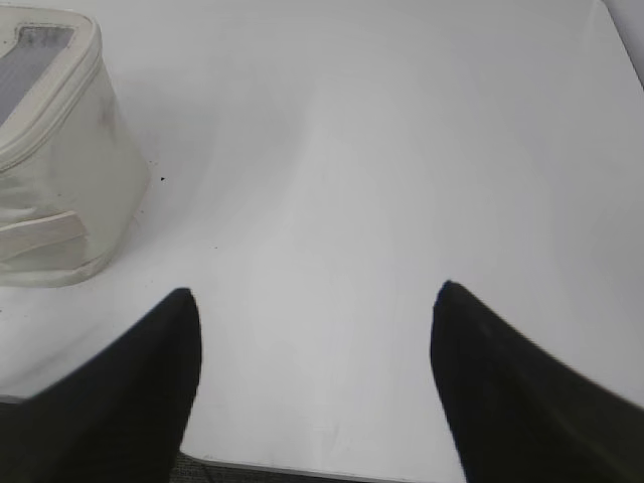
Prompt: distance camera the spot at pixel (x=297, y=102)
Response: Roughly 49.5 centimetres.

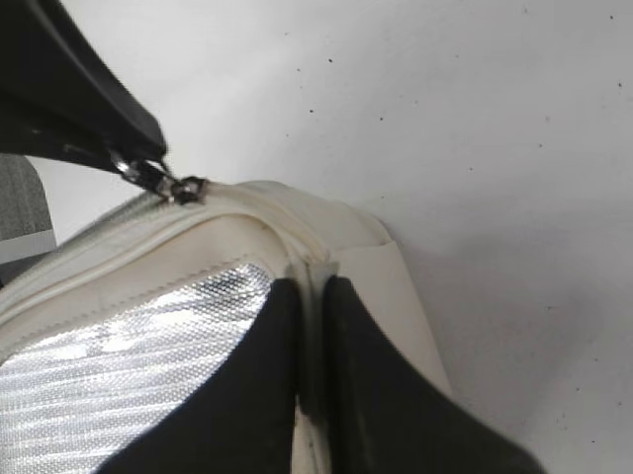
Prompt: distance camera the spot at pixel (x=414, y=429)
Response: Roughly 6.3 centimetres.

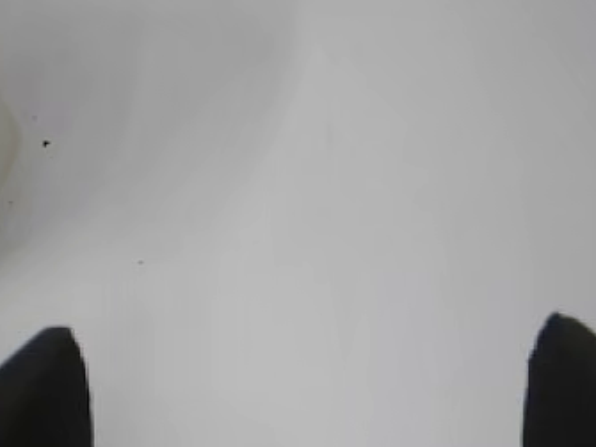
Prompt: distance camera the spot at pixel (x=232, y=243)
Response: Roughly 40.0 centimetres.

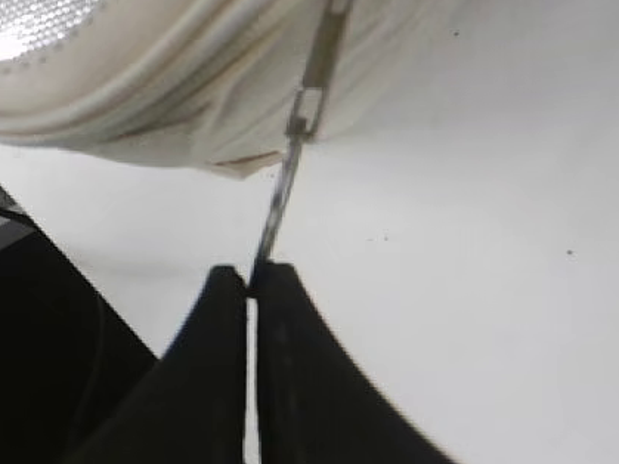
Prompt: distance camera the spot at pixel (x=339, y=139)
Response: Roughly 23.4 centimetres.

